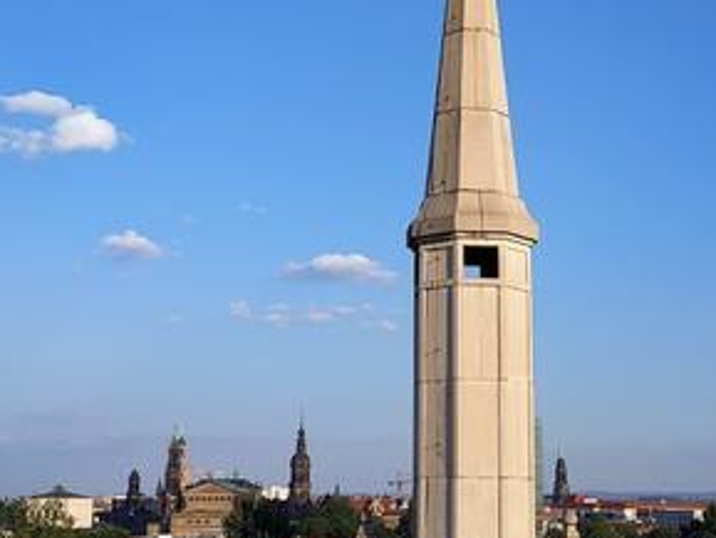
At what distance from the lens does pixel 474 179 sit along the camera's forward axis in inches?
853

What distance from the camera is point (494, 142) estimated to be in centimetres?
2193

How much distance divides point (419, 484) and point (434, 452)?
55 cm

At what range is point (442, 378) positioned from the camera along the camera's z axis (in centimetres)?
2105

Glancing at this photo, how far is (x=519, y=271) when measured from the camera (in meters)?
21.5

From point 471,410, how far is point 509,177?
387cm

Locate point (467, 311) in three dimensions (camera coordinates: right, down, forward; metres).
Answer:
(1.69, 0.65, 21.08)

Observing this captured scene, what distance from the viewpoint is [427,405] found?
2114cm

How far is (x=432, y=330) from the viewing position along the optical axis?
21.3 meters

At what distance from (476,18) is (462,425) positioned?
6788 millimetres

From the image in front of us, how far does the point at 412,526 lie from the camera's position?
21.3 m

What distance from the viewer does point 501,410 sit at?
68.4ft

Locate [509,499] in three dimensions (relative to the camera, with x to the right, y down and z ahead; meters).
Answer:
(2.29, 3.46, 20.67)

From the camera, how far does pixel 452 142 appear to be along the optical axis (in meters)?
22.0

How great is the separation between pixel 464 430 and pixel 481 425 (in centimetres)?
28

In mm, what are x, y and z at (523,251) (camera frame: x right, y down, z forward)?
(2649, -278, 21634)

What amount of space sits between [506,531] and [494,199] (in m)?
5.12
